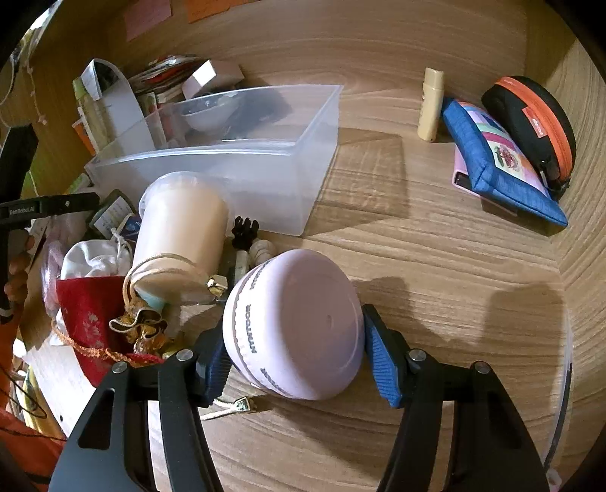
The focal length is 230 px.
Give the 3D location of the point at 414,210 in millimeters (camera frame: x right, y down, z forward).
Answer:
(95, -35, 176)

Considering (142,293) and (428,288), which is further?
(428,288)

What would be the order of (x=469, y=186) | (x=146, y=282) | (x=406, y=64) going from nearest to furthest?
(x=146, y=282) < (x=469, y=186) < (x=406, y=64)

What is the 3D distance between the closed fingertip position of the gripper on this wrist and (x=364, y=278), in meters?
0.046

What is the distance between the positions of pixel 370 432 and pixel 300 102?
0.292 meters

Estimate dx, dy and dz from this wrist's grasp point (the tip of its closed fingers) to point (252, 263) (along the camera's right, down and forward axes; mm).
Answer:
(-32, -29, 18)

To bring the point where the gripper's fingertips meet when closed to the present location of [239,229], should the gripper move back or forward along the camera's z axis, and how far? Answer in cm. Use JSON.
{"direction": "forward", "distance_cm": 3.4}

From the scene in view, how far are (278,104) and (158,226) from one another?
0.673ft

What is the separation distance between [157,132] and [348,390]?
0.361 meters

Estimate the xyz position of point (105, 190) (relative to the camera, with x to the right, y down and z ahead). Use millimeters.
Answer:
(-228, -72, 196)

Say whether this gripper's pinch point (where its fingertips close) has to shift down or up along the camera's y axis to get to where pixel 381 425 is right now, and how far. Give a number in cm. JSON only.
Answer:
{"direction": "down", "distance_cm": 5.0}

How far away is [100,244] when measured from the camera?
0.451ft

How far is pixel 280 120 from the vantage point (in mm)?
250

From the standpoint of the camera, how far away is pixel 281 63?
269mm

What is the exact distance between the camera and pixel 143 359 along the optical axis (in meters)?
0.091

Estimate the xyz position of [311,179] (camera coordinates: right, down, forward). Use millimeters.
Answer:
(9, -51, 161)

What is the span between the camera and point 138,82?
0.211 meters

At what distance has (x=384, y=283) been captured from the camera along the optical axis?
0.455 feet

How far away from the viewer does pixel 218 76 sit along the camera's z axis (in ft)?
0.810

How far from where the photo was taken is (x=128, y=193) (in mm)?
193

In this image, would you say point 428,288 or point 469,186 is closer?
point 428,288

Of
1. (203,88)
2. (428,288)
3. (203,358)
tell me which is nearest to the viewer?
(203,358)

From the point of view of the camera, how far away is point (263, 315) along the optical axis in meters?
0.072

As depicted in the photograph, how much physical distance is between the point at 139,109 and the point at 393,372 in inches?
16.42

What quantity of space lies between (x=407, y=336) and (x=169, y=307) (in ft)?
0.507

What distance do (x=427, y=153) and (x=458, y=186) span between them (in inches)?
2.74
